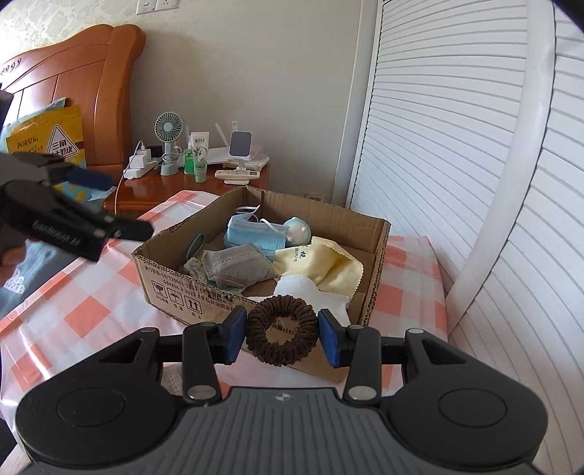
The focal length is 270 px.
- Tell me the distance between the camera and the spot at pixel (246,366). Tell me briefly.
- 26.0 cm or so.
- Tell me the distance between the camera and the spot at pixel (179,385). Tell me briefly.
- 21.2 cm or so.
- Tell me the distance between the camera and the spot at pixel (224,71). Tell me briefly.
- 82.8 cm or so.
- Tell me the distance between the camera and the spot at pixel (441,50). Tell me briefly.
- 38.3 cm or so.
- Tell me the distance between the camera and the spot at pixel (444,307). Tell me briefly.
- 34.9 cm or so.
- Tell me the distance between the camera and the spot at pixel (90,288). Tell me briefly.
- 32.2 cm or so.
- Depth of the spot at pixel (141,369) from the viewer? Tell me briefly.
- Roughly 6.1 cm from the viewpoint.
- How far is it from the spot at pixel (246,366) over to the spot at pixel (444,307)? Tell me briefly.
- approx 29.4 cm
